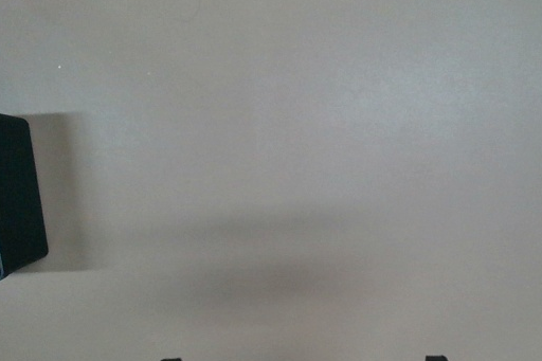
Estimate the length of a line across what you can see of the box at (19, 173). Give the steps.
Actual size ≈ 22.8 cm
Edge pixels: (19, 118), (19, 269)
Size in the image = 269 - 118 = 151 px
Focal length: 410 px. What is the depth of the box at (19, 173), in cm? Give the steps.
Distance from the camera = focal length · actual size / size in the image = 410 · 22.8 / 151 = 61.9 cm
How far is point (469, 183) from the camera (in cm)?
62.5
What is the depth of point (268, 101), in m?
0.62
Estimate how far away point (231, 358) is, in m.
0.69
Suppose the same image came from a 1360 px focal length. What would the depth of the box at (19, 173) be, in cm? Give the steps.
Distance from the camera = focal length · actual size / size in the image = 1360 · 22.8 / 151 = 205.4 cm
